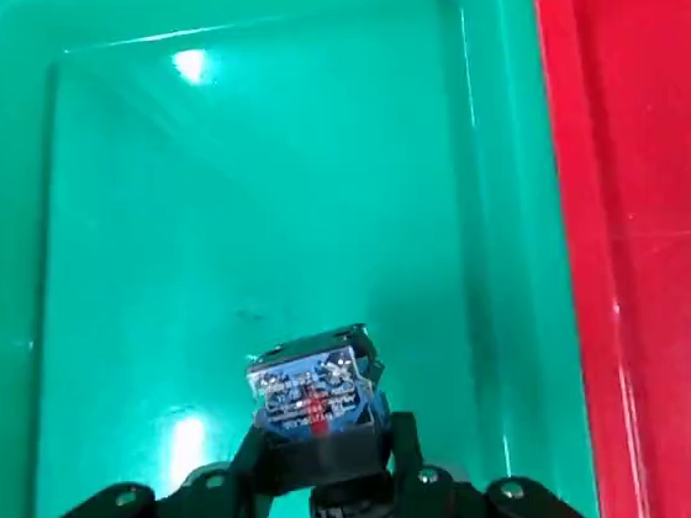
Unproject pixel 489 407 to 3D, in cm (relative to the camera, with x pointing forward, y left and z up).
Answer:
(19.0, -5.8, -6.0)

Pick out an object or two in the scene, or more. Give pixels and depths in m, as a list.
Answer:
- green tray [128,215]: 0.236 m
- red tray [673,215]: 0.192 m

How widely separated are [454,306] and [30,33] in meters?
0.244

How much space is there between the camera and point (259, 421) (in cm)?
13.6

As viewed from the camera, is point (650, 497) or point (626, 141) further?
point (626, 141)

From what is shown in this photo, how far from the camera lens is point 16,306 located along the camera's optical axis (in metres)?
0.229

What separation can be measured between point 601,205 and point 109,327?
0.227m

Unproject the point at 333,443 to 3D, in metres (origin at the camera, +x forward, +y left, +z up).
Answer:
(0.130, 0.003, -0.050)

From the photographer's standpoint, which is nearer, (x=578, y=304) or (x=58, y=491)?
(x=578, y=304)

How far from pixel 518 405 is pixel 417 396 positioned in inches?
1.59

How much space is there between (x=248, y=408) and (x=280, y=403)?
8.3 centimetres

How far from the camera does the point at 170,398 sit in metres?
0.216

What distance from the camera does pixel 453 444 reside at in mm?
191

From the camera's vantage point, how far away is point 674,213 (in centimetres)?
19.2

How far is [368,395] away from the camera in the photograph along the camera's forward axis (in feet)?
0.428

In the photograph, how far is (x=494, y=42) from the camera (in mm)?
196

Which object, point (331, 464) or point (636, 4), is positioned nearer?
point (331, 464)

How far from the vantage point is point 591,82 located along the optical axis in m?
0.206
